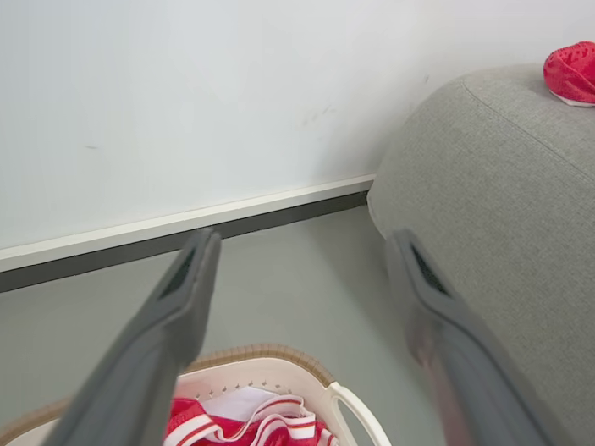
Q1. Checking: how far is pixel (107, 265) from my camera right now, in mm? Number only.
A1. 581

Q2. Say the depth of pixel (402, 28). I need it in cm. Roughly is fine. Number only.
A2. 55

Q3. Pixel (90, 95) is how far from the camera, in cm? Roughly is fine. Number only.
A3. 41

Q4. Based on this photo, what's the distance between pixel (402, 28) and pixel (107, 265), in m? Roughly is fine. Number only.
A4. 0.52

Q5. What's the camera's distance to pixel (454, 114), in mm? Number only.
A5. 473

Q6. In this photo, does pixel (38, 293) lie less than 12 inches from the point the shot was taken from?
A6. No

